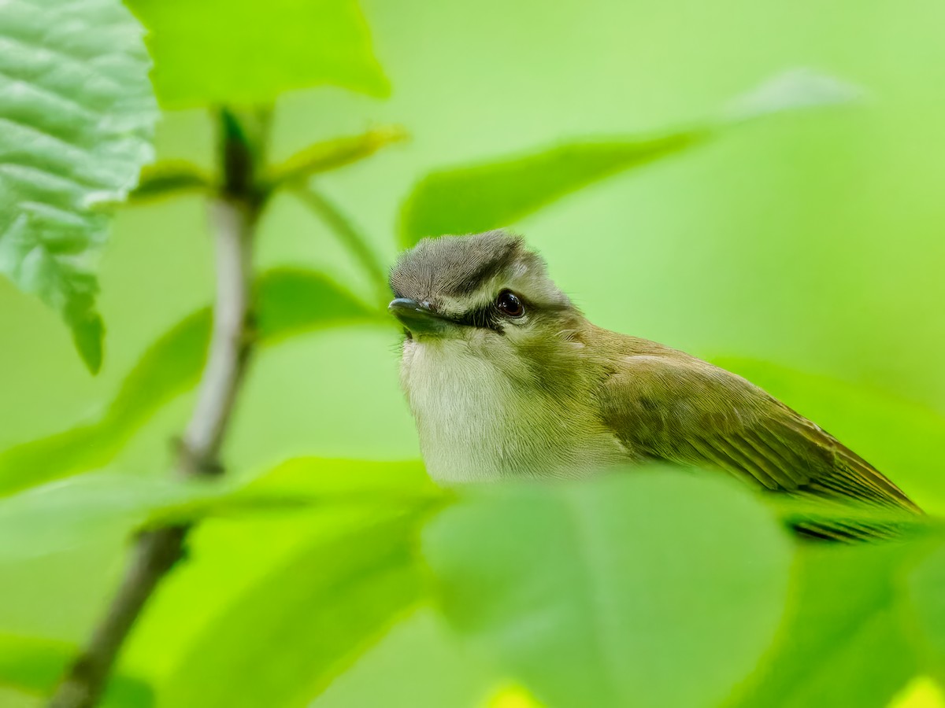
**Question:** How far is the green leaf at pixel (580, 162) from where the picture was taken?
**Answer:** 0.232 meters.

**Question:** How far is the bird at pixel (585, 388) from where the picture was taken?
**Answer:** 0.272 meters.

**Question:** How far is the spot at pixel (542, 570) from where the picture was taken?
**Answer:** 0.150 meters.

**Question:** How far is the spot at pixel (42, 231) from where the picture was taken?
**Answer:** 0.184 meters.

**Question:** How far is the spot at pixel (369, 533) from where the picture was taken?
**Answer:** 0.166 meters.

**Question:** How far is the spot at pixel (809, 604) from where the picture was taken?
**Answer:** 0.170 meters.

